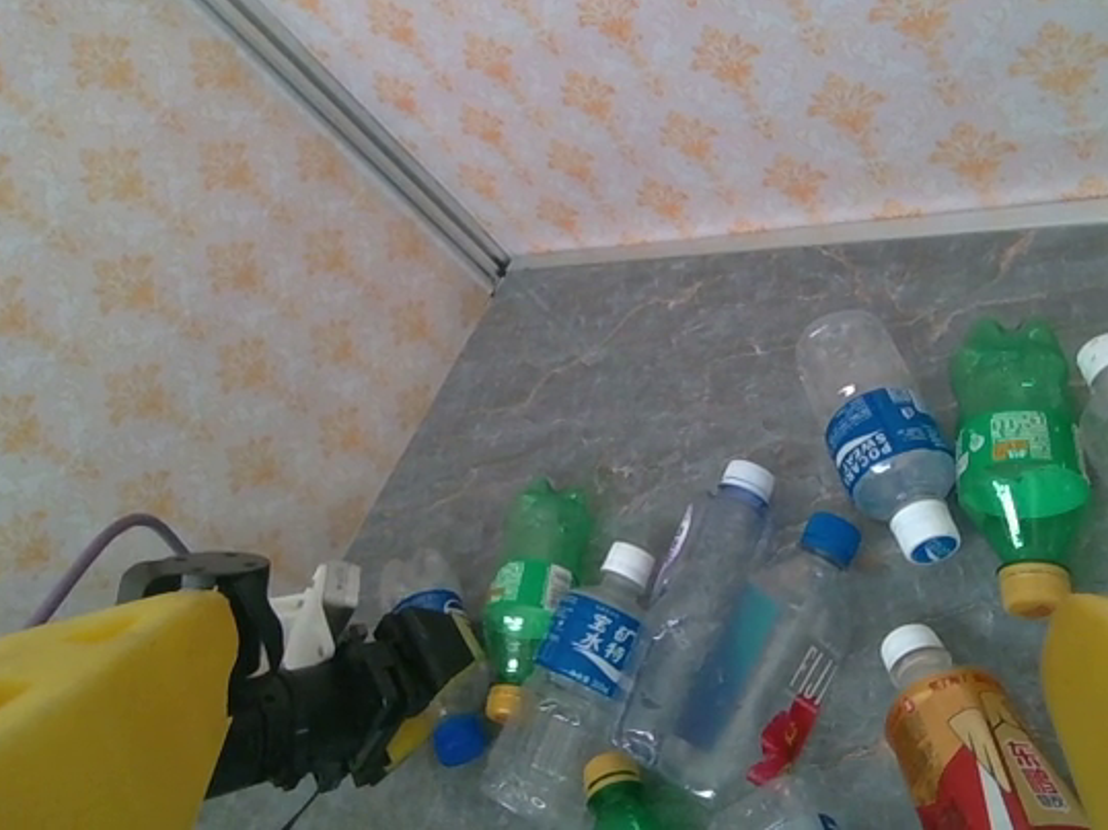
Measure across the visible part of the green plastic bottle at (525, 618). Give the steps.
Real size ~ 15.3 cm
Edges: (500, 723), (557, 491)
Apparent size = sqrt((557 - 500)**2 + (723 - 491)**2) = 239 px
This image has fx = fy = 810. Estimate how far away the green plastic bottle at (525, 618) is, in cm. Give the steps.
Depth = focal length * real size / apparent size = 810 * 15.3 / 239 = 51.9 cm
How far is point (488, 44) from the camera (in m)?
0.68
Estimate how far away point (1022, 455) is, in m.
0.39
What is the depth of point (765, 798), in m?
0.38
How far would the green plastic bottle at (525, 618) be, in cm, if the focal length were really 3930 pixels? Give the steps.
Depth = focal length * real size / apparent size = 3930 * 15.3 / 239 = 251.6 cm
